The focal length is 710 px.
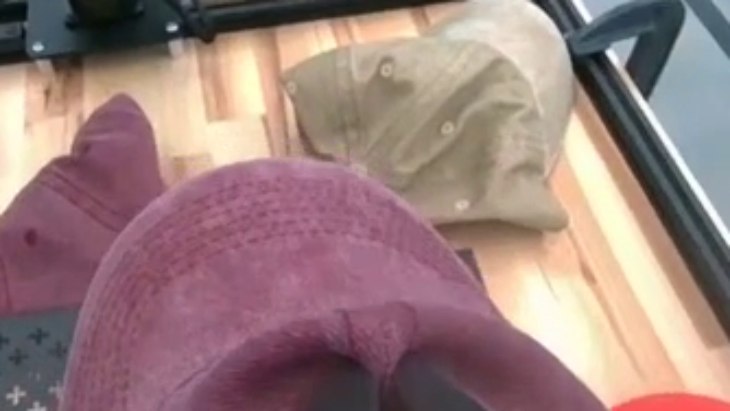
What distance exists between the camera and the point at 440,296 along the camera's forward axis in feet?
0.403

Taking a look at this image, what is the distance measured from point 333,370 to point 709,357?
1.323 ft

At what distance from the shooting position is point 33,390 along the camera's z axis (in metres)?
0.262

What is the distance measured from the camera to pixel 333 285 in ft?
0.395

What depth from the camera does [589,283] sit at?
466 mm

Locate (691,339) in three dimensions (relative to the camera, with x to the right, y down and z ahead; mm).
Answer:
(199, 83, 443)

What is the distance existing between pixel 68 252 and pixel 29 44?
0.247 metres

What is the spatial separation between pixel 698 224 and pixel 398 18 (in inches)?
11.57

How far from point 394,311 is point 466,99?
39.0 centimetres

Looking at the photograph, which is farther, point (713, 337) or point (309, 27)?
point (309, 27)

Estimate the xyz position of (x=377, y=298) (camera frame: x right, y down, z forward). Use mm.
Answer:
(2, 15, 116)

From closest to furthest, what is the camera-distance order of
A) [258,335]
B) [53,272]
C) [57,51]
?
[258,335] → [53,272] → [57,51]

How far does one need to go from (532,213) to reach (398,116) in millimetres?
106

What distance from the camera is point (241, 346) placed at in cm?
11.0

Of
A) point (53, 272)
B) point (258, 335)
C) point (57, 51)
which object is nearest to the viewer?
point (258, 335)

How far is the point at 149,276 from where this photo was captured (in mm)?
134

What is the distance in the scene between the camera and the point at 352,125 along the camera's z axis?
1.581 ft

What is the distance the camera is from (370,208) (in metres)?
0.140

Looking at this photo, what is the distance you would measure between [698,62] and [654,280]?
5.483ft

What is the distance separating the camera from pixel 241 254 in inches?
5.11

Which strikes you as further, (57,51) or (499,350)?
(57,51)

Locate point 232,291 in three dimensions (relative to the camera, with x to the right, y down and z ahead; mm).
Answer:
(-24, 16, 125)
